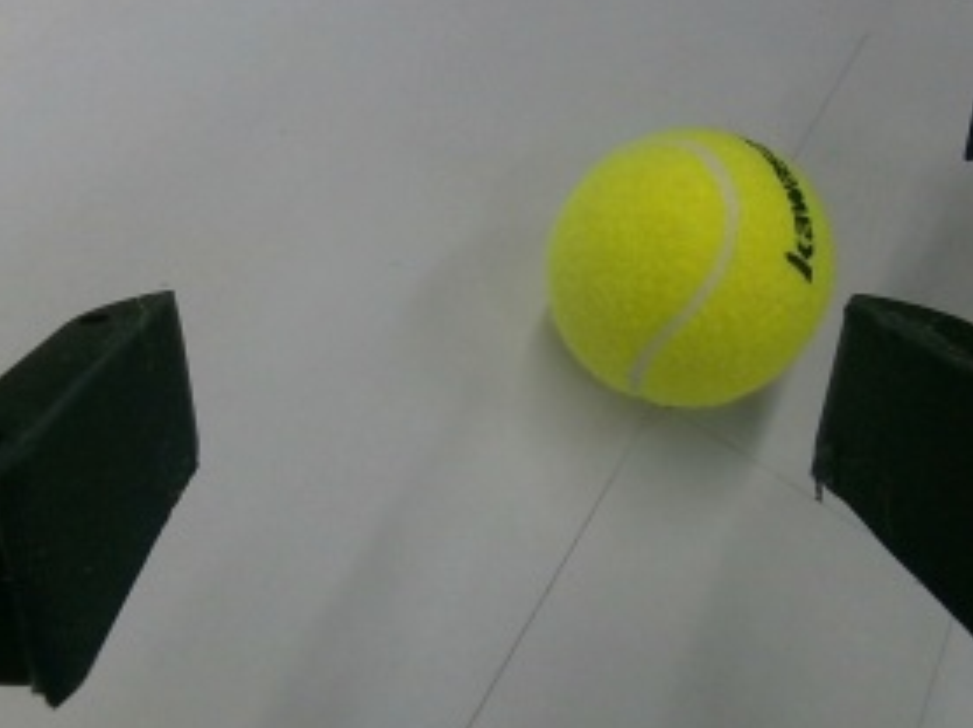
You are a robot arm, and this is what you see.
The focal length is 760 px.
| the ball span across | 6.3 cm. |
| measured depth of the ball | 15.8 cm. |
